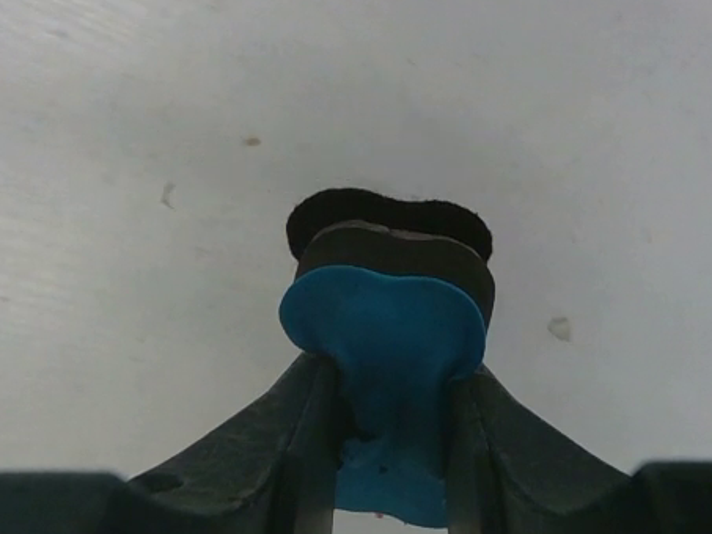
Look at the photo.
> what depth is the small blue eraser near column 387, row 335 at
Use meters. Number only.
0.117
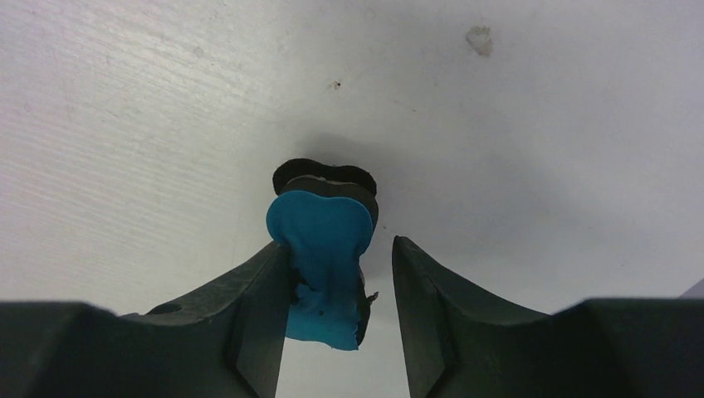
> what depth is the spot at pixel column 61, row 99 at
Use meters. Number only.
0.130
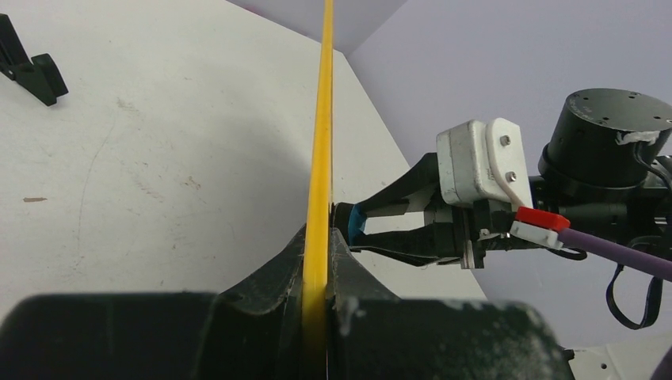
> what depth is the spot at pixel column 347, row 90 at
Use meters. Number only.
0.782
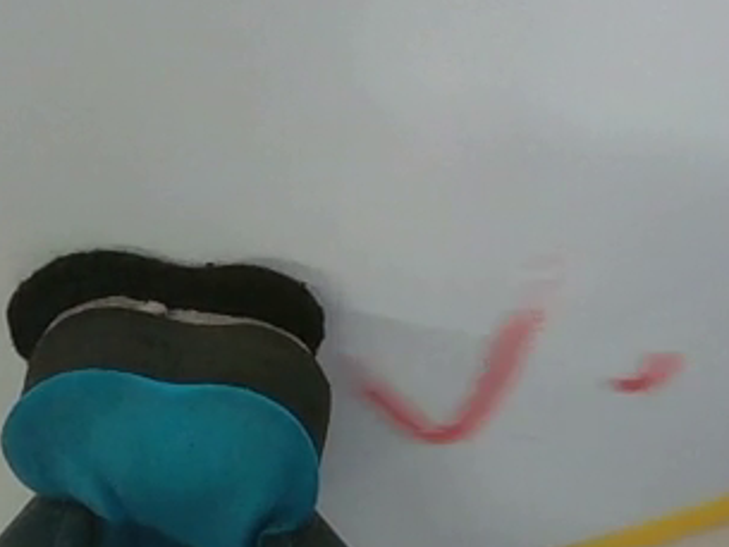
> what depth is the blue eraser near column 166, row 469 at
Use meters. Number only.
0.110
